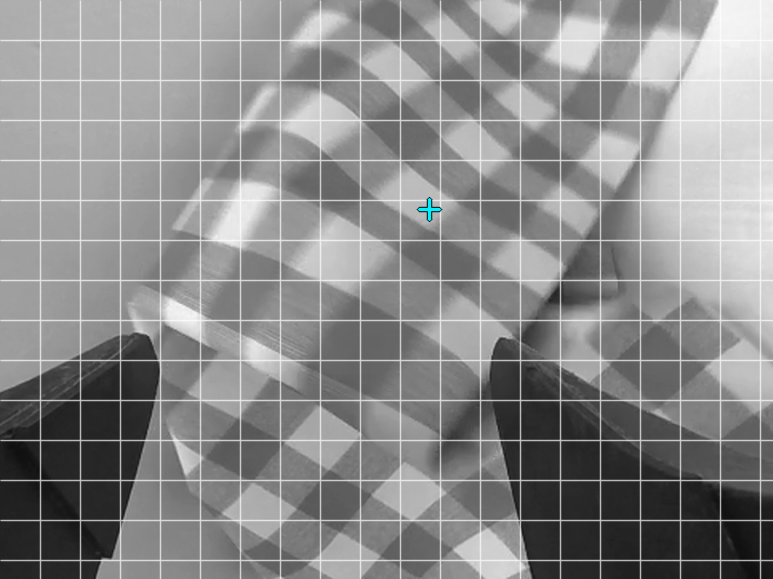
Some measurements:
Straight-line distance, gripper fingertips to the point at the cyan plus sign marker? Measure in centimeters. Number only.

12

